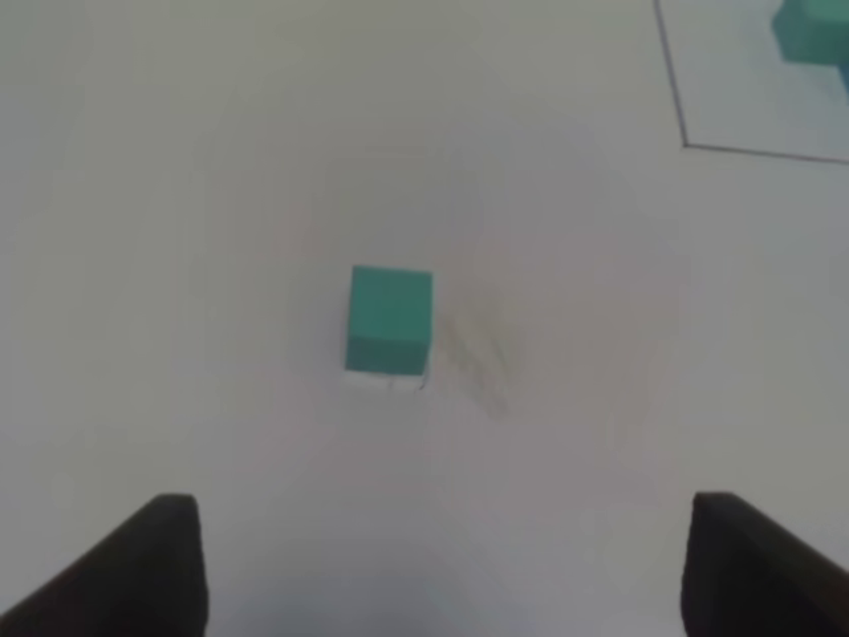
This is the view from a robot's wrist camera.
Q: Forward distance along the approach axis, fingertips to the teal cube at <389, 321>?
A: Close to 0.248 m.
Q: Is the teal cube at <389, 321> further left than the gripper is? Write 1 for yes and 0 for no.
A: 1
